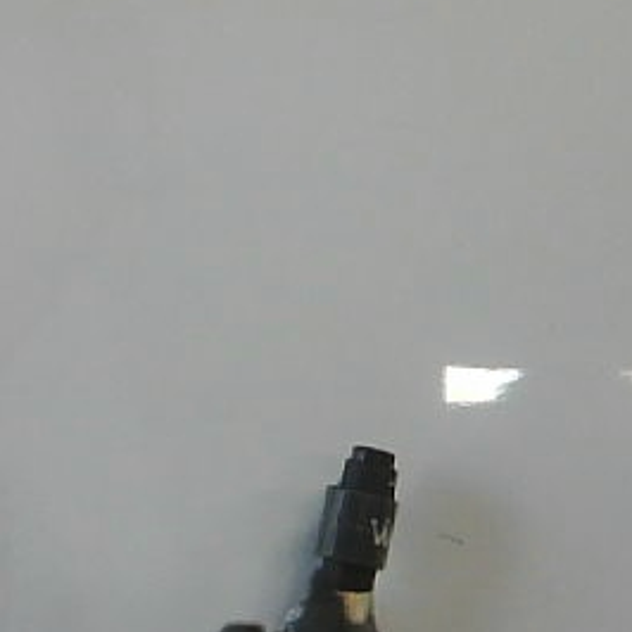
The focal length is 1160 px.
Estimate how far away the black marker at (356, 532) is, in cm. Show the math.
True size ≈ 2.0 cm
Opposite edges: (322, 525), (389, 539)
Size in pixels = √((389 − 322)² + (539 − 525)²) = 68 px
Depth = focal length × true size ÷ size in pixels = 1160 × 2.0 ÷ 68 = 34.1 cm
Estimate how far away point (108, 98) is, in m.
0.37
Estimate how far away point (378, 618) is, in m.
0.36
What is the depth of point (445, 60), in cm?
36.7
